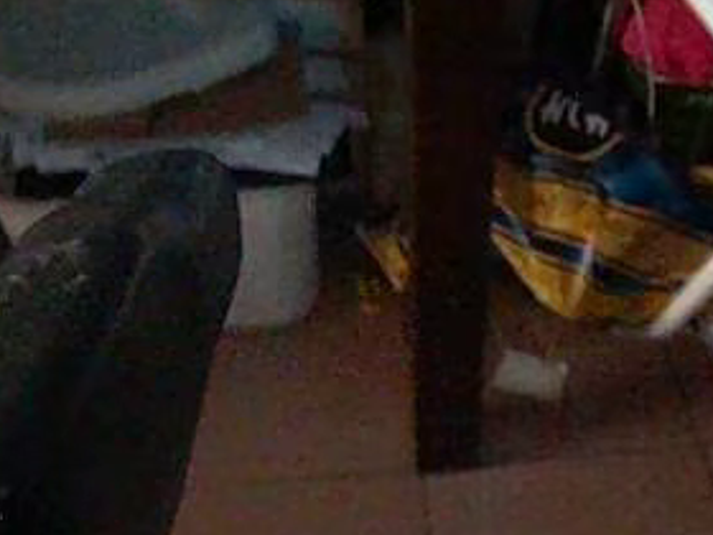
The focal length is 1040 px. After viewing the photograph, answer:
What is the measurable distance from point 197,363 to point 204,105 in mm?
898

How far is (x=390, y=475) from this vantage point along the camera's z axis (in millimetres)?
969

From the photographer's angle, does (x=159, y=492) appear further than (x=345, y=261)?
No

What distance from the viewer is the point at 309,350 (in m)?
1.07

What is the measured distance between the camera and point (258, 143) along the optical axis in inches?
36.84

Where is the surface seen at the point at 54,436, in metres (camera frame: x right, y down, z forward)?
(-0.018, 0.010, 0.066)

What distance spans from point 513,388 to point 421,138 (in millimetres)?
396

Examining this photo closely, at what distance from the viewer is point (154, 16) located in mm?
1020

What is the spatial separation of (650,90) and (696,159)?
8.2 cm

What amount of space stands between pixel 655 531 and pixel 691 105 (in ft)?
1.29

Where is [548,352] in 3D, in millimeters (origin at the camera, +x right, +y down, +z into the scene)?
(196, 85, 1054)

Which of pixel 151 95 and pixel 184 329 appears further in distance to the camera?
pixel 151 95

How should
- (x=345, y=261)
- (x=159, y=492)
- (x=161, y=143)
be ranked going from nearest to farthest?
(x=159, y=492)
(x=161, y=143)
(x=345, y=261)

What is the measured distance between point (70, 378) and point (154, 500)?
0.02 m

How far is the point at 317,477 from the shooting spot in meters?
0.97

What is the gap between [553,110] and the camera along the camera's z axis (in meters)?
0.99

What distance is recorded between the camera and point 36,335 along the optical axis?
7.0 cm

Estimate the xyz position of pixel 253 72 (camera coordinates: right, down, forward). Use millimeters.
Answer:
(-98, -189, 999)

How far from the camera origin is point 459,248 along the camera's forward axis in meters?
0.79

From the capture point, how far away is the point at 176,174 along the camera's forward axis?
92mm

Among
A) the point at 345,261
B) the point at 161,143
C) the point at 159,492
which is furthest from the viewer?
the point at 345,261

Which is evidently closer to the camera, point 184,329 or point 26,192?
point 184,329

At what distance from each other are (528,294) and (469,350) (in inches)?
10.22
